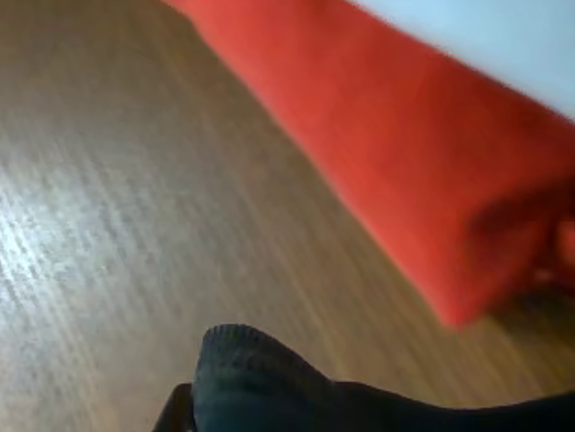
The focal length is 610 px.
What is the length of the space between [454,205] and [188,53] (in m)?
0.11

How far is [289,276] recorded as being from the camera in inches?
7.02

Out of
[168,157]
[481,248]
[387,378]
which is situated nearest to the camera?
[481,248]

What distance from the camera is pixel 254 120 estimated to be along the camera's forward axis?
0.19 m

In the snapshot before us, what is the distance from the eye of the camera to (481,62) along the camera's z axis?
103 mm

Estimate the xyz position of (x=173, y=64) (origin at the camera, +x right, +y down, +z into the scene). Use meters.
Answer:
(-0.039, -0.052, 0.203)

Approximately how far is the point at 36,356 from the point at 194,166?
87 mm

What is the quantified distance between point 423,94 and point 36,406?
0.531 ft

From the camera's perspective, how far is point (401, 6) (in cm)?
10.4

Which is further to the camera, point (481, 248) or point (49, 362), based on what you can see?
point (49, 362)

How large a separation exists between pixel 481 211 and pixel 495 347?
4.7 centimetres

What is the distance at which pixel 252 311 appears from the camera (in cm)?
18.0

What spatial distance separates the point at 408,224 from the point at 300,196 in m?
0.05

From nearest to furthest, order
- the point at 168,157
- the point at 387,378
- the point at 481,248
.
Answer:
1. the point at 481,248
2. the point at 387,378
3. the point at 168,157

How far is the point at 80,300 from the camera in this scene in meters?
0.20

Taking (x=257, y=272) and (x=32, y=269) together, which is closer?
(x=257, y=272)

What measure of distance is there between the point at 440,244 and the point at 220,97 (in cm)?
9.4

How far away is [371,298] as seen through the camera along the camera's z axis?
0.558ft

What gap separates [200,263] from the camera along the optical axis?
0.19m

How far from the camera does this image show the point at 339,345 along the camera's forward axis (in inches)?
6.73

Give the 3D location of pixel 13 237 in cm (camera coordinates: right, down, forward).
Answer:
(-10.1, 0.8, 21.4)

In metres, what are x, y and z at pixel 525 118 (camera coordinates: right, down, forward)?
(0.047, -0.019, 0.125)

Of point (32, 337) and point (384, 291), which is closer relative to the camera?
point (384, 291)
